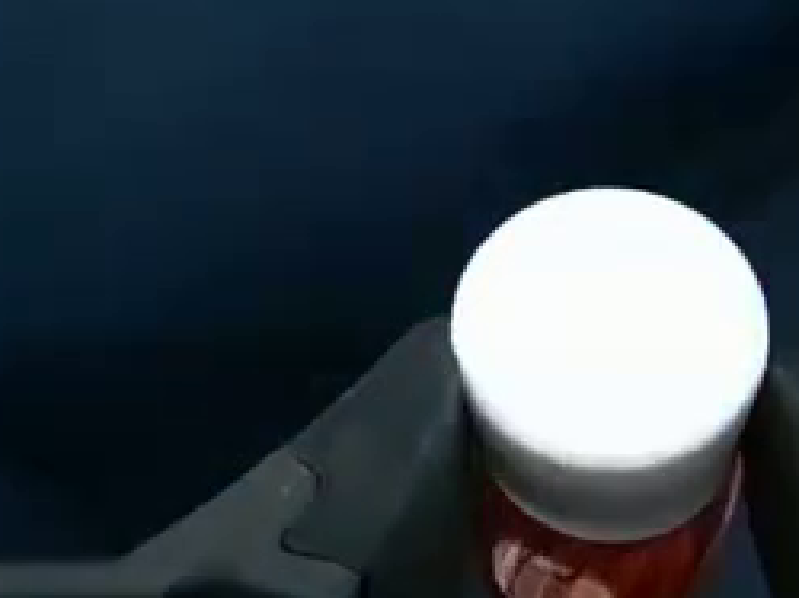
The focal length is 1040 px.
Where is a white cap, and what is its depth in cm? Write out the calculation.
Location: (612, 314)
Edges: (571, 191), (667, 530)
Size in pixels = sqrt((667 - 571)**2 + (530 - 191)**2) = 352 px
Physical size ~ 3.4 cm
Distance = focal length * physical size / size in pixels = 1040 * 3.4 / 352 = 10.0 cm
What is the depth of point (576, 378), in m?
0.094
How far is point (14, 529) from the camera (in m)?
0.254
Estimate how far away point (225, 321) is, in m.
0.293
